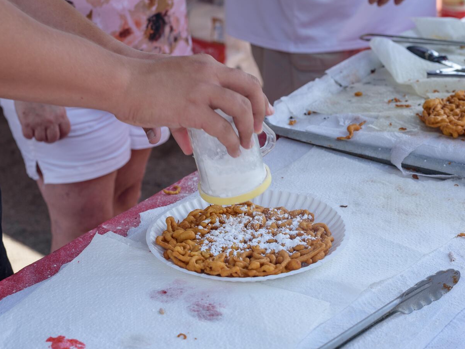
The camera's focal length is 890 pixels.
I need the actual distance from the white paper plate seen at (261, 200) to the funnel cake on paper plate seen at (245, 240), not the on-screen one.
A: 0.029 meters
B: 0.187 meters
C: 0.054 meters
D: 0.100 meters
D
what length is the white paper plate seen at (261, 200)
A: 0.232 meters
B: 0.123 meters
A
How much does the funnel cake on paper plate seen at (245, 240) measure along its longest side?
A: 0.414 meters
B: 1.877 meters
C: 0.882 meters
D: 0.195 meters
D
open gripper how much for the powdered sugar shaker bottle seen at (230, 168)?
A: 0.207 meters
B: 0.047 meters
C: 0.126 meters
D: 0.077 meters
D
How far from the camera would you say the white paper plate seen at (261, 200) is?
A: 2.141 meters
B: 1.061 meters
B
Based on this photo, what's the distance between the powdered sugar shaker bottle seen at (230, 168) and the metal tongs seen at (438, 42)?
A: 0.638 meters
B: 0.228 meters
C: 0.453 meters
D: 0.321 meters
A
